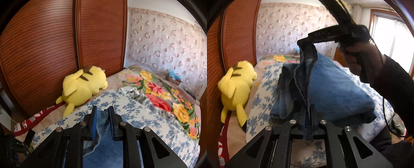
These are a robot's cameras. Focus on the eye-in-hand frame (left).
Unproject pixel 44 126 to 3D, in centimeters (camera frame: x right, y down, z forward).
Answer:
(-41.9, 27.5, 43.7)

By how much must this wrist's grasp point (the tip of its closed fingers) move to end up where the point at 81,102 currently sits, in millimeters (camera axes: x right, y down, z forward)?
(-169, 74, 514)

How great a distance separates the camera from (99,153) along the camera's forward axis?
204 mm

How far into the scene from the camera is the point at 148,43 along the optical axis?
152.0 centimetres

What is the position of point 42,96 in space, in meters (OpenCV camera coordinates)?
(-0.525, 0.068, 0.583)

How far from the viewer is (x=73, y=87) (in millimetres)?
599

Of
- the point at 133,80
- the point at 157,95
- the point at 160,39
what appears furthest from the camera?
the point at 160,39

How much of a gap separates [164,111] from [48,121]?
3.035 feet

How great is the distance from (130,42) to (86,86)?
6.194ft

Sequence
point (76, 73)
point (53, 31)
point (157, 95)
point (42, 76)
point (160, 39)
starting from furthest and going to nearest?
point (160, 39) > point (157, 95) > point (76, 73) > point (42, 76) > point (53, 31)

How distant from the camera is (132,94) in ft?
2.31

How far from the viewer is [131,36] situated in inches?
68.74

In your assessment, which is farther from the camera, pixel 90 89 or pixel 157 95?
pixel 157 95

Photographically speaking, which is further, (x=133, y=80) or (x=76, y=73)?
(x=133, y=80)

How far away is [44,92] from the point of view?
584mm

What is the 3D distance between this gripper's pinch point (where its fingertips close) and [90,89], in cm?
55.7

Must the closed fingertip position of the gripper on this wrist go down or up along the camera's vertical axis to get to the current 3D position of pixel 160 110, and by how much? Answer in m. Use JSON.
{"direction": "down", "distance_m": 0.151}

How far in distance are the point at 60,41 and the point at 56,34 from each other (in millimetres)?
68

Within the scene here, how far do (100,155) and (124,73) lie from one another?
1.05 metres

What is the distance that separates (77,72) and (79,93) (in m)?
0.18

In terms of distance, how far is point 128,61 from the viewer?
2.20m

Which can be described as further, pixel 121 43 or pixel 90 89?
pixel 121 43

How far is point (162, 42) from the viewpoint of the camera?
4.102 ft

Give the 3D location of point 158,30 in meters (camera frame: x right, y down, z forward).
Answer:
(1.225, -1.264, 1.162)

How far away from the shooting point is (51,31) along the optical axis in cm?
40.3

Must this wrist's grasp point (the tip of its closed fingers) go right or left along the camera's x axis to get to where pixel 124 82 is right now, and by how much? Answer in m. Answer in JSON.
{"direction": "right", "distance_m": 0.245}

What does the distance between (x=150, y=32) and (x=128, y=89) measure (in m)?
1.63
